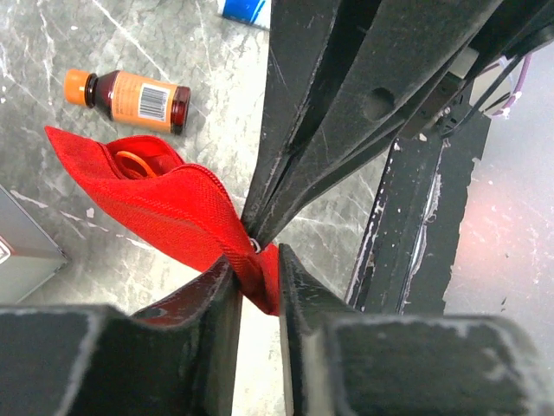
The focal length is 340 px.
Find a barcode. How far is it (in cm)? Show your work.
Pixel: (152, 101)
Edge pixels: (151, 119), (155, 86)
Span in pixels = sqrt((155 - 151)^2 + (119 - 86)^2) = 33 px
Real span: about 2.7 cm
Distance from the camera = focal length * real span / span in pixels = 340 * 2.7 / 33 = 27.8 cm
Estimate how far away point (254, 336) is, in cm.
31.7
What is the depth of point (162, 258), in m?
0.30
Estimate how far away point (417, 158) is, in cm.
40.4
